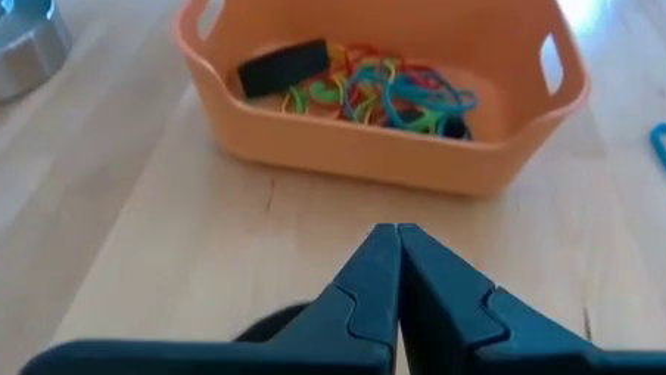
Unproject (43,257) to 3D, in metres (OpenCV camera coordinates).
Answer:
(-0.136, 0.033, 0.226)

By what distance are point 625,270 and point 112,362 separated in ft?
0.896

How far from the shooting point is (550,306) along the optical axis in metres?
0.232

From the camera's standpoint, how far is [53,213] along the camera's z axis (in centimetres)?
24.2

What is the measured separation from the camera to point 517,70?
30.4 cm

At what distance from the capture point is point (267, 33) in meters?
0.330

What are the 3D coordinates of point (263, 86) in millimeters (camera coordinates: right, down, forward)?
(-44, -64, 297)

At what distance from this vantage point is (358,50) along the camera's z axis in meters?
0.336

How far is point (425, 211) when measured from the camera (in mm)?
263

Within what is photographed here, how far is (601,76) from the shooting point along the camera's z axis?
14.37 inches

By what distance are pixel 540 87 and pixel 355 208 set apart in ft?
0.421

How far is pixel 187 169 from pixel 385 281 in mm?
213

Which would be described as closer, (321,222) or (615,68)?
(321,222)

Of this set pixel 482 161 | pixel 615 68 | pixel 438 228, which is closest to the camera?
pixel 482 161

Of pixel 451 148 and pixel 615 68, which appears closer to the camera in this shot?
pixel 451 148

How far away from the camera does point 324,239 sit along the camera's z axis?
0.246 metres

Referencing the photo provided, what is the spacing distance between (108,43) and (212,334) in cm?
23.6

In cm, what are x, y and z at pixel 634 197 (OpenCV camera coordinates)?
(18.1, 0.6, 28.3)

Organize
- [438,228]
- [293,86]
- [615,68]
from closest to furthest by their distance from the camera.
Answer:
[438,228]
[293,86]
[615,68]

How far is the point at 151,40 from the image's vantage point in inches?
13.50

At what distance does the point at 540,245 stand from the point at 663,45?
10.99 inches

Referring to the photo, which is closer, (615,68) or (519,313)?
(519,313)

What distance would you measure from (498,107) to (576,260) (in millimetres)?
116
